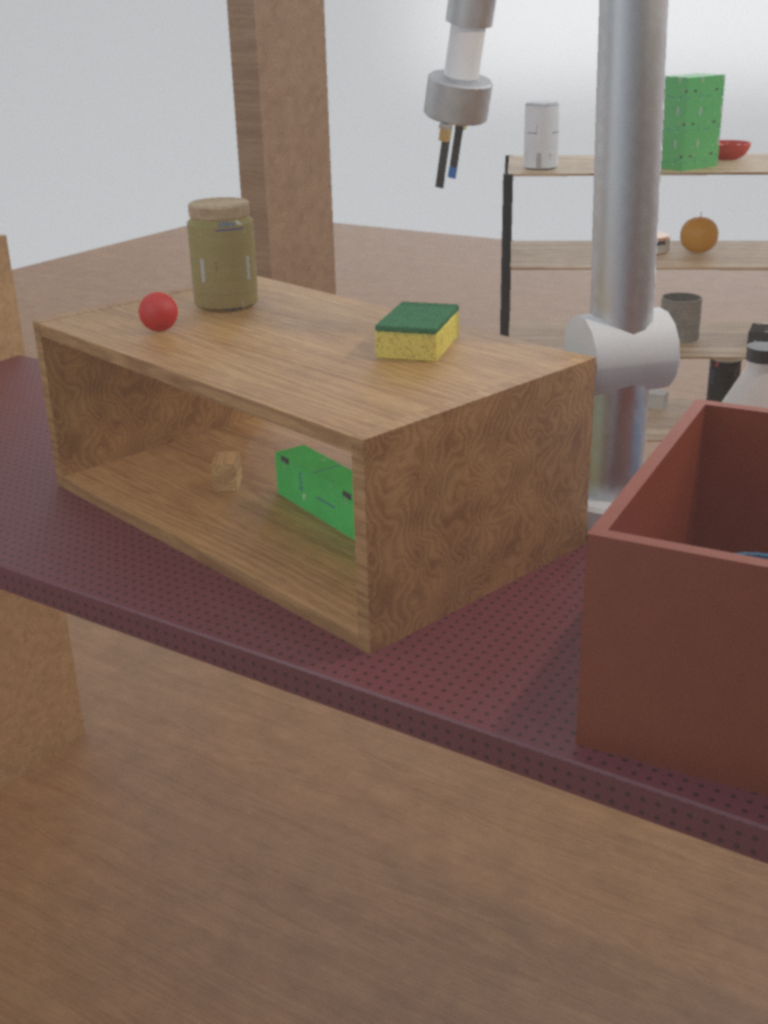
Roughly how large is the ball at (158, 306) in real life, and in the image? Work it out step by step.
Actual span ≈ 3.9 cm
Edge pixels: (158, 292), (158, 331)
Span in the image = 331 - 292 = 39 px
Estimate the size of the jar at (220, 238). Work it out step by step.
Actual span ≈ 12.1 cm
Edge pixels: (218, 197), (226, 312)
Span in the image = √((226 - 218)² + (312 - 197)²) = 115 px
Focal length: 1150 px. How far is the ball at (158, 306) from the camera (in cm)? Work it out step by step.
Distance from the camera = focal length × actual span / span in the image = 1150 × 3.9 / 39 = 115.0 cm
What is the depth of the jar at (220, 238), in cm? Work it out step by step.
Distance from the camera = focal length × actual span / span in the image = 1150 × 12.1 / 115 = 121.0 cm
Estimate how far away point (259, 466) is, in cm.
130.1
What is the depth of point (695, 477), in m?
1.010
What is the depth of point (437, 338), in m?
1.046
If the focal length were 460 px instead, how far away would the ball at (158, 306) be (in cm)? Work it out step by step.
Distance from the camera = focal length × actual span / span in the image = 460 × 3.9 / 39 = 46.0 cm
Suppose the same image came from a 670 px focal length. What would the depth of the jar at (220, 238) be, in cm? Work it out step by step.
Distance from the camera = focal length × actual span / span in the image = 670 × 12.1 / 115 = 70.5 cm
